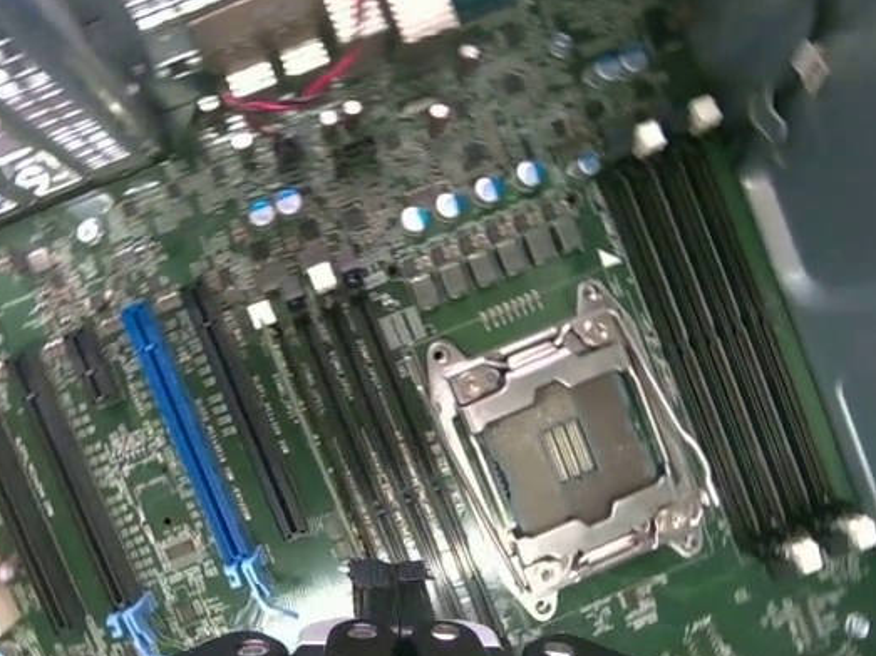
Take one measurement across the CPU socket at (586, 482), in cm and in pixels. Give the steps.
Actual size ~ 8.3 cm
Endpoints: (524, 340), (622, 562)
Apparent size = sqrt((622 - 524)**2 + (562 - 340)**2) = 243 px
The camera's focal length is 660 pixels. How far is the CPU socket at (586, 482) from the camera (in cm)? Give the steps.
Distance from the camera = focal length * actual size / apparent size = 660 * 8.3 / 243 = 22.5 cm
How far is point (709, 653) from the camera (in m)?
0.231
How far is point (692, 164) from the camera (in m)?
0.221
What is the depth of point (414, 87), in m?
0.221
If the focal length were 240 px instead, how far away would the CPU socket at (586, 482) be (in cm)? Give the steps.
Distance from the camera = focal length * actual size / apparent size = 240 * 8.3 / 243 = 8.2 cm
